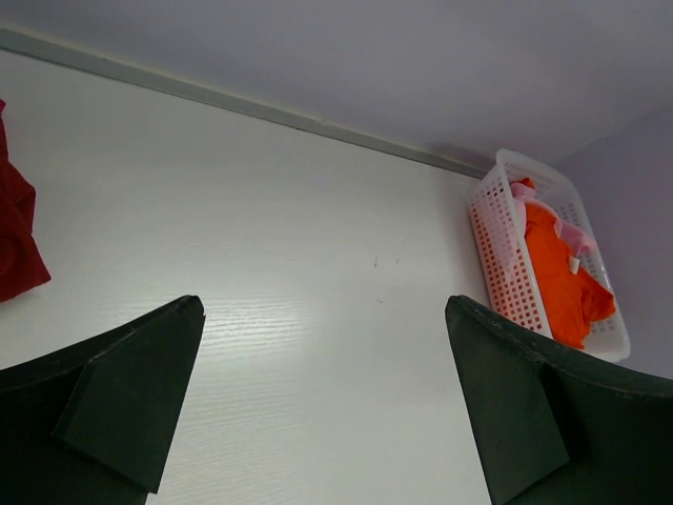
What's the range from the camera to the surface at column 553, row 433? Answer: 0.077 meters.
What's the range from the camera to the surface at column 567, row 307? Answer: 0.669 meters.
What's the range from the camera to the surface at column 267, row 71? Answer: 0.506 meters.
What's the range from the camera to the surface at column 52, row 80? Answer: 0.389 meters.
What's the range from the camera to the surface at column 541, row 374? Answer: 0.082 meters.
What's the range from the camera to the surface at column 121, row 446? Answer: 0.095 meters.
